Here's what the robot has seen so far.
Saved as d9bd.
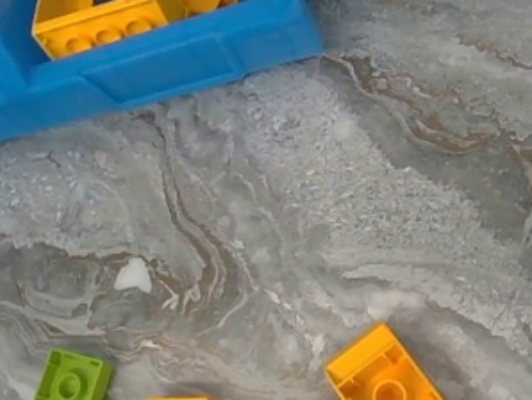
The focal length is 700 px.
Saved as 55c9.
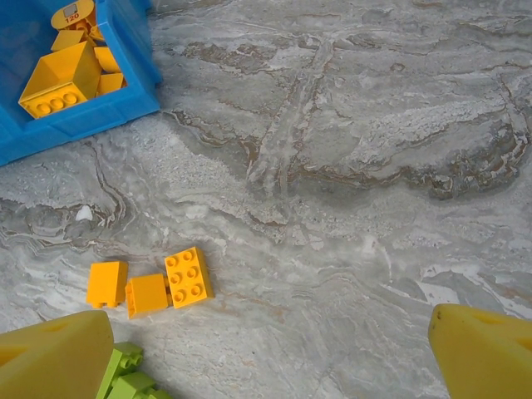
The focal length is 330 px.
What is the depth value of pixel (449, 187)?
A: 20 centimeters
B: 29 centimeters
B
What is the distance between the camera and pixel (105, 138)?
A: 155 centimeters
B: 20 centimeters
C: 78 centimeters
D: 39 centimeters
D
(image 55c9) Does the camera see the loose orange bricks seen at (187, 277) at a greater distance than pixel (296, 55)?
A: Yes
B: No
B
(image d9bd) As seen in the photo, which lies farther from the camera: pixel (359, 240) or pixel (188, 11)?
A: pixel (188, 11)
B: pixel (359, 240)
A
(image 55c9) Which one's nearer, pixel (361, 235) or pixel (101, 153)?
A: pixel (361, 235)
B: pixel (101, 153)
A
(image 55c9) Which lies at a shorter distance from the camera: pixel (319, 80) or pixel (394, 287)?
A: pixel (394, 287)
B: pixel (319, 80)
A
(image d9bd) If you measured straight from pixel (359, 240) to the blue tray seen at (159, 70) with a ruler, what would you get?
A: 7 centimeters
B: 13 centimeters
B
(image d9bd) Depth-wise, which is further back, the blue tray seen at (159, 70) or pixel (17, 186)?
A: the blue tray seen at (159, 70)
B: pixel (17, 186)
B
